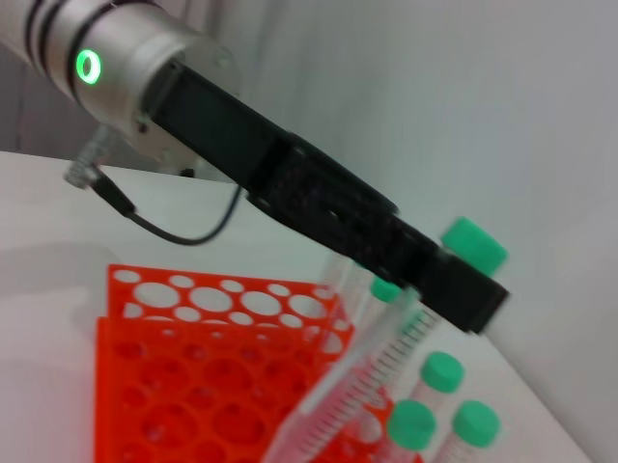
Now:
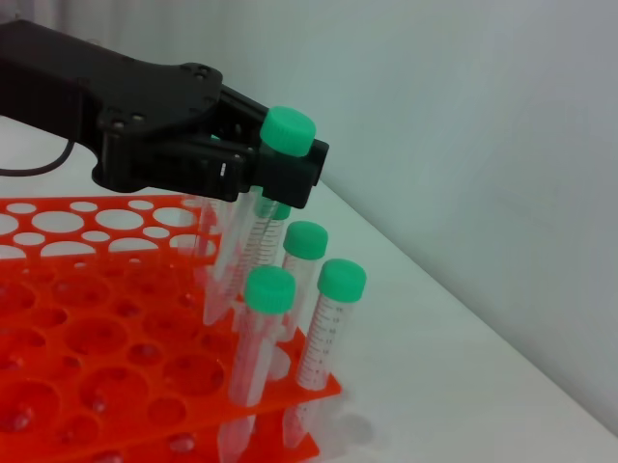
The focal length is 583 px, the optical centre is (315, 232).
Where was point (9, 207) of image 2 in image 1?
[171, 278]
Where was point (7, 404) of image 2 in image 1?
out of view
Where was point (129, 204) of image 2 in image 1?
[269, 287]
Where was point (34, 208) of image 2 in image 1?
[190, 281]
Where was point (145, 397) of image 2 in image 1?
out of view
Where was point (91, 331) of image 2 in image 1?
[232, 415]
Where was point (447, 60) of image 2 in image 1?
[585, 190]
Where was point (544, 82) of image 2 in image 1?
out of view
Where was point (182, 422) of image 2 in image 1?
out of view
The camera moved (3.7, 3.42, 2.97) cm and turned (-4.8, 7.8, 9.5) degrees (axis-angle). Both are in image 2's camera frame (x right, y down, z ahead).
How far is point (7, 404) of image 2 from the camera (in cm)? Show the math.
Match in image 1: out of view, so can't triangulate
Depth by eye ≈ 27.4 cm
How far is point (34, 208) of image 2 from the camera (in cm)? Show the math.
Match in image 1: (190, 281)
Lens distortion: small
With the camera's turn undone = (190, 281) rotated by (4.8, -7.8, -9.5) degrees = (111, 260)
Parallax in x = 111 − 34 = 77 px
Pixels from centre = 111 − 315 = -204 px
Depth = (focal length × move right − pixels from centre × move ahead) / parallax = (583 × 3.7 − (-204) × 2.97) / 77 = (2157.1 − (-605.88)) / 77 = 2762.98 / 77 = 35.9 cm
